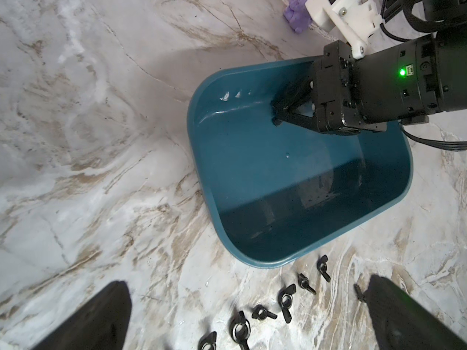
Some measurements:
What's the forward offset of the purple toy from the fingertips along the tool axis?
Around 29.7 cm

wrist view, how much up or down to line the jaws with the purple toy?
9.4 cm up

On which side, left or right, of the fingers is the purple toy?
Right

